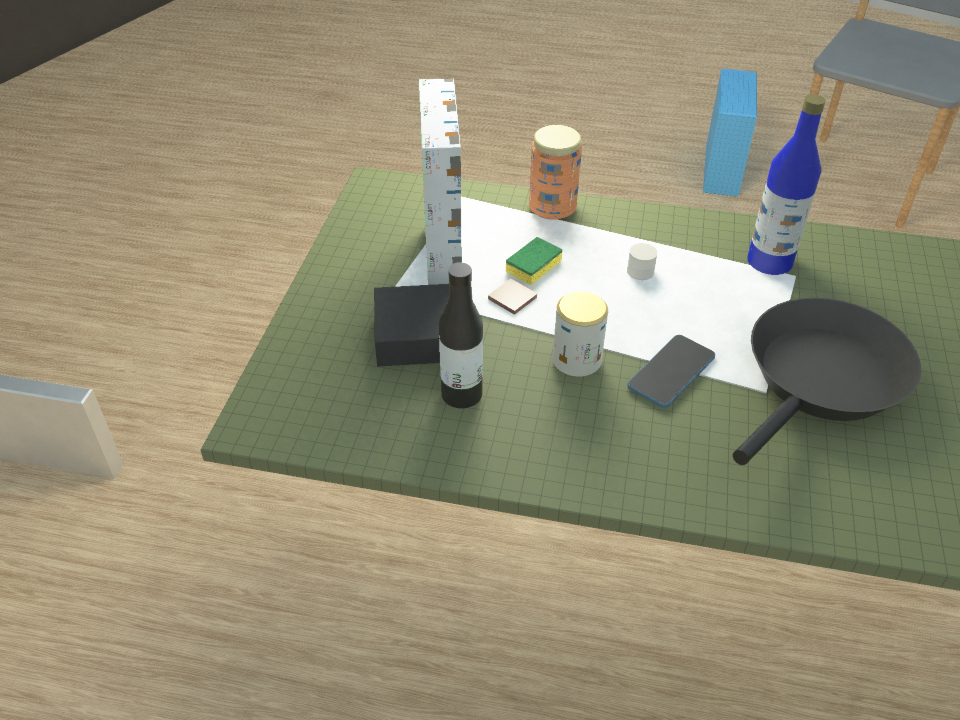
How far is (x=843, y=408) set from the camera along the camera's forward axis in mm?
1344

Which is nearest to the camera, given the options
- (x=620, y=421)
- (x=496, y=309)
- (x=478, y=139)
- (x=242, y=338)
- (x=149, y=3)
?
(x=620, y=421)

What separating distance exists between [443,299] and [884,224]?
2.183 metres

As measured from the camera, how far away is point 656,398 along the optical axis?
53.18 inches

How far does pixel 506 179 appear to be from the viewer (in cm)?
326.7

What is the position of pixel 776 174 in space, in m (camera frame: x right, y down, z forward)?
(0.458, -0.286, 1.452)

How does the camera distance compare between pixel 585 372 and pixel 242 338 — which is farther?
pixel 242 338

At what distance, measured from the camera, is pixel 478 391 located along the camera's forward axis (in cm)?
134.4

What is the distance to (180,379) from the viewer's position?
2.568m

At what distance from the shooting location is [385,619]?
2.049 metres

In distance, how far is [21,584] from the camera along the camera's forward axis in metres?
2.108

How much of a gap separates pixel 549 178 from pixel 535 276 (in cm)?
18.9

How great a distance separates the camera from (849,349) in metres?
1.431

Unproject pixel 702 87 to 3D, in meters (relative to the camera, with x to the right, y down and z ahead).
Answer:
(0.884, -1.082, 3.736)

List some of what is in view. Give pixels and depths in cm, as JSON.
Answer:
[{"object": "cylinder", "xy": [642, 261], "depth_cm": 152.6}, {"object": "can", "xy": [579, 333], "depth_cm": 133.1}]

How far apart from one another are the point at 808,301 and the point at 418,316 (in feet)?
1.974

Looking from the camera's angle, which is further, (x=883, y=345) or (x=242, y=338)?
(x=242, y=338)

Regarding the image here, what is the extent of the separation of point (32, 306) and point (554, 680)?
6.180 ft
